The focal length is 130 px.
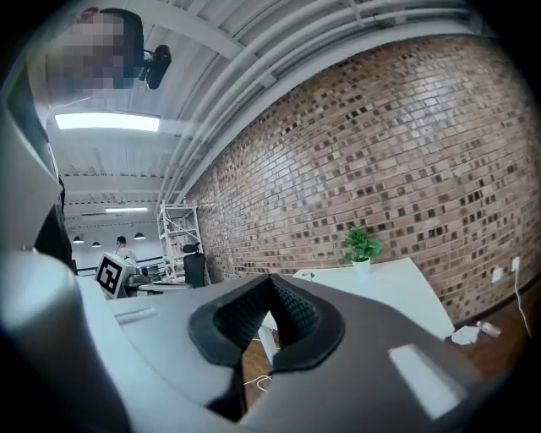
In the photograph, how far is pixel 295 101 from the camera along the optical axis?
0.941m

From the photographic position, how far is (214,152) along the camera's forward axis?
1798 mm

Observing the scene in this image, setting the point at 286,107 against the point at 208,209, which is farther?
the point at 208,209

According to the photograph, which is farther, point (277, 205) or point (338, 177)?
point (277, 205)

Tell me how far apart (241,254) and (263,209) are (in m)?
0.662

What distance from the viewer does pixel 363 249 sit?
0.597 m

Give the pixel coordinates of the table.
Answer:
(384, 287)

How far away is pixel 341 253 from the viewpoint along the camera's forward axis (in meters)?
0.804

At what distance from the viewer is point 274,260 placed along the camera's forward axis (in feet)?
3.861

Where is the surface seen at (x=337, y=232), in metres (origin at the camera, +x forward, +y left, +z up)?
(0.823, -0.461, -0.137)

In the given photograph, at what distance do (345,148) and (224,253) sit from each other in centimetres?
183.2

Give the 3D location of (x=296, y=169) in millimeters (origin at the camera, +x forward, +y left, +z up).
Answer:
(995, -203, 355)

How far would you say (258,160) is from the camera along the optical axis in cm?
124.5

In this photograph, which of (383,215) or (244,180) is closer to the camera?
(383,215)

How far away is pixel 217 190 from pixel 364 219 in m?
1.757

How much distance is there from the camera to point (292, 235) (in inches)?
41.09

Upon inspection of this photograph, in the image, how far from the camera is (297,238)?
1.021 m

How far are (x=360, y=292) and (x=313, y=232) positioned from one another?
1.725ft
